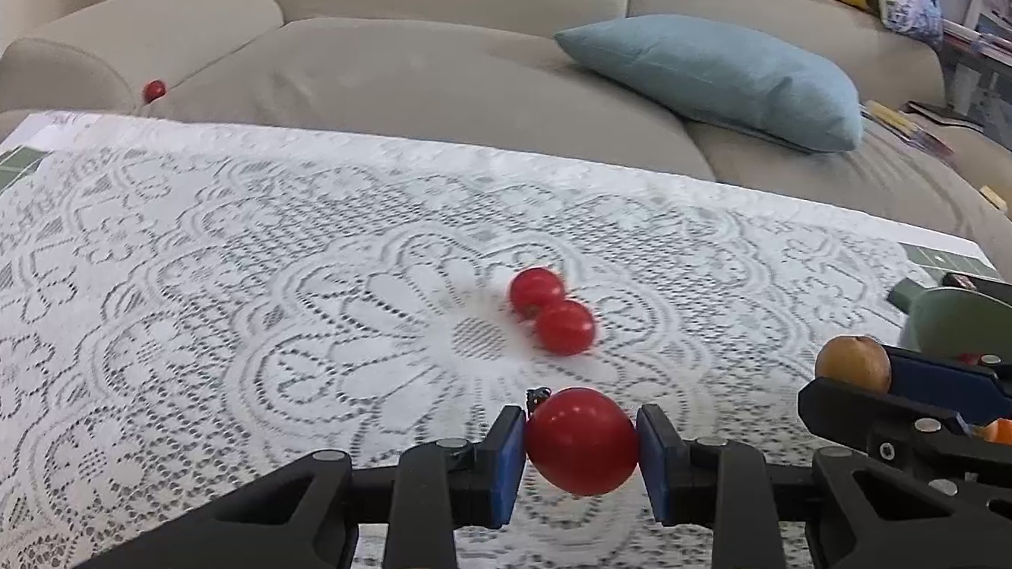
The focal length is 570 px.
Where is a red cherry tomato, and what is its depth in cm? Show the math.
Location: (582, 443)
Edge pixels: (542, 402), (623, 483)
Apparent size = √((623 - 542)² + (483 - 402)²) = 115 px
Real size ≈ 3.0 cm
Depth = focal length · real size / apparent size = 570 · 3.0 / 115 = 14.9 cm
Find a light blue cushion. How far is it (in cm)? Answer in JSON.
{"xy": [729, 76], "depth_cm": 71.6}
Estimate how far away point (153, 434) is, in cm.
19.0
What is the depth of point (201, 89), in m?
0.547
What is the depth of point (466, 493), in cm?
9.7
